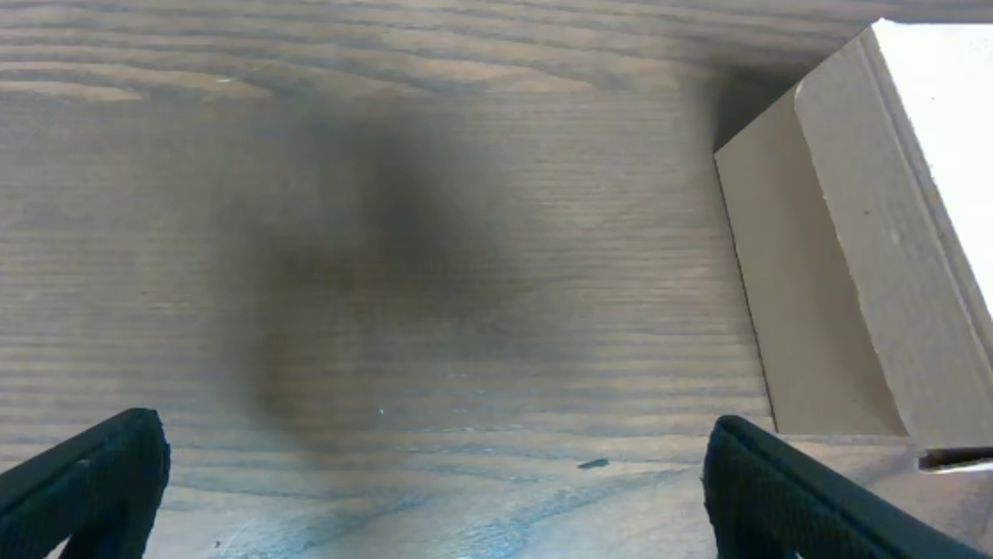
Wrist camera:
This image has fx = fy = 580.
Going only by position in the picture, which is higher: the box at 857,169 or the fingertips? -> the box at 857,169
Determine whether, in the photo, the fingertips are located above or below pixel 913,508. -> above
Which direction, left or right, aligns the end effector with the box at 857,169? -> right
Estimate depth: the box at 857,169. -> roughly 197mm
